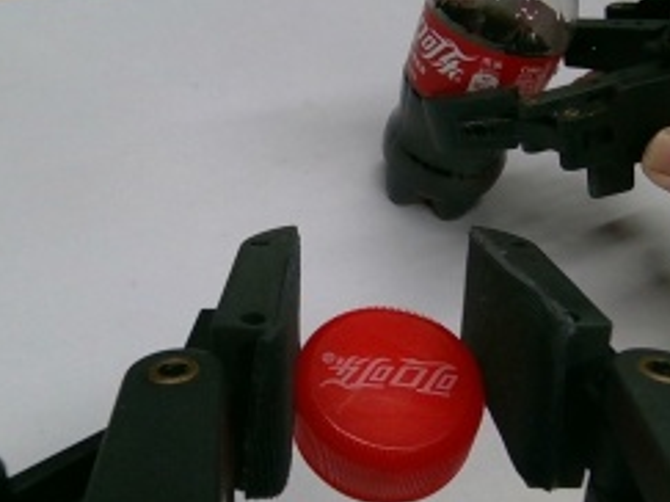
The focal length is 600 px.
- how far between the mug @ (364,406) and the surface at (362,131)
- Not visible.
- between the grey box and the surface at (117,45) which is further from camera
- No grey box visible.
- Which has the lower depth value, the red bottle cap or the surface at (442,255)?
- The red bottle cap.
